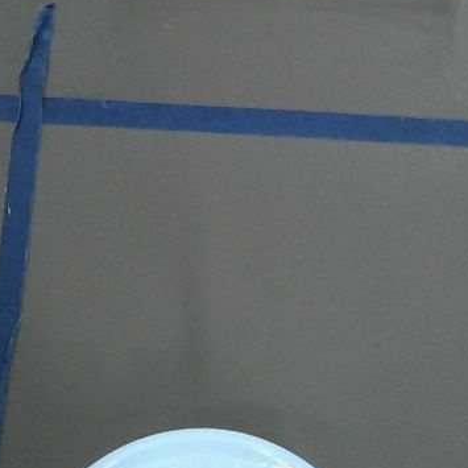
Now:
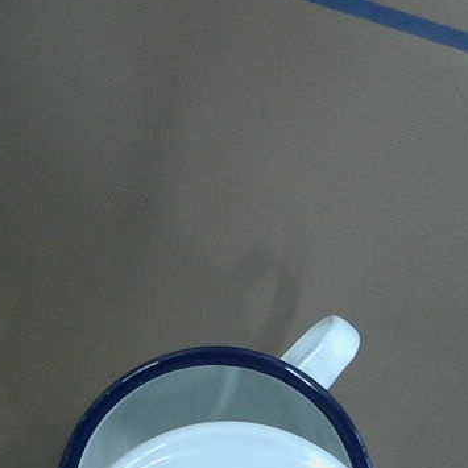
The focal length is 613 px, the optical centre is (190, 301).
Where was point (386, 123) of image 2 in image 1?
out of view
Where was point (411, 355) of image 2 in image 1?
out of view
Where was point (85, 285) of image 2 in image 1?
out of view
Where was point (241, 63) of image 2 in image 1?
out of view
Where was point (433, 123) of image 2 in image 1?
out of view
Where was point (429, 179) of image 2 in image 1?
out of view
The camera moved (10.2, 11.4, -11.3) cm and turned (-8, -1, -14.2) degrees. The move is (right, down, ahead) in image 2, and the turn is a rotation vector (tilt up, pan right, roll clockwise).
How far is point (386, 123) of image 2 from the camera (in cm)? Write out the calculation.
In image 1: out of view, so can't triangulate
Depth: about 30.8 cm
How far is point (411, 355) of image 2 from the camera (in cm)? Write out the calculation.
In image 1: out of view, so can't triangulate
Depth: about 30.6 cm
